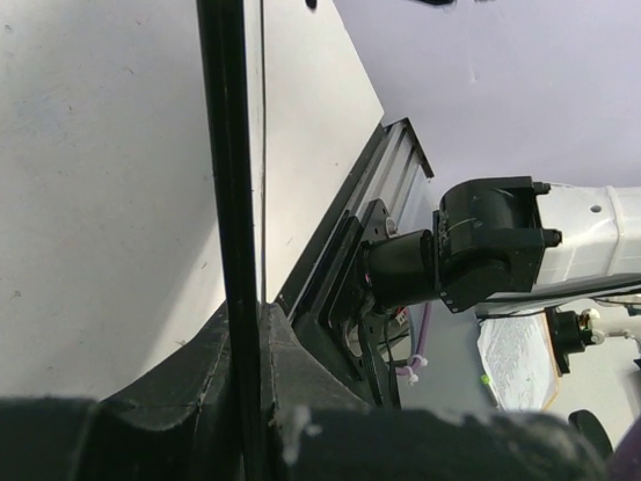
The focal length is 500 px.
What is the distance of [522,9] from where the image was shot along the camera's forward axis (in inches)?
22.85

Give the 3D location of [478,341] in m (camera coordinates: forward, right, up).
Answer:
(0.730, 0.221, -0.143)

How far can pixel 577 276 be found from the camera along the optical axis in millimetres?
388

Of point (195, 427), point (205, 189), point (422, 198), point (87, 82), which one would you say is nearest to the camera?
point (195, 427)

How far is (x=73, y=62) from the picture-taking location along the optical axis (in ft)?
0.796

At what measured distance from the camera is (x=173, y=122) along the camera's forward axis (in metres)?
0.297

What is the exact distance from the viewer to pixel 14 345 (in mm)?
183

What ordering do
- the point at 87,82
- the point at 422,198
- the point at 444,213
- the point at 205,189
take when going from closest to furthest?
1. the point at 87,82
2. the point at 205,189
3. the point at 444,213
4. the point at 422,198

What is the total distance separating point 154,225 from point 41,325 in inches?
3.36

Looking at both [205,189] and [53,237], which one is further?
[205,189]

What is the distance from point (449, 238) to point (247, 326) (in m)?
0.325

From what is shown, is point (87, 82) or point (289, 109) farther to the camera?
point (289, 109)

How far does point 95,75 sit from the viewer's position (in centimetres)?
25.3

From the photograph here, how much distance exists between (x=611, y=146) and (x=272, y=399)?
674 millimetres

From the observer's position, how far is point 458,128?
675 mm

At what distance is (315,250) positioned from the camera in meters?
0.407

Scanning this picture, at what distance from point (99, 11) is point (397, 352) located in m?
0.364

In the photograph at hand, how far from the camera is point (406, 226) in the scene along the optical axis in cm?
60.3

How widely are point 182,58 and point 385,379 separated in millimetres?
301

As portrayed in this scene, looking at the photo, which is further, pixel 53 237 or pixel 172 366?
pixel 53 237

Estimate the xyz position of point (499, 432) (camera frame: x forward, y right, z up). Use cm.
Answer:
(3.4, 1.2, -1.3)

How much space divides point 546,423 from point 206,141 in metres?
0.309

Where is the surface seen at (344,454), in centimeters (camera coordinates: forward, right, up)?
(3.2, 0.2, -1.4)
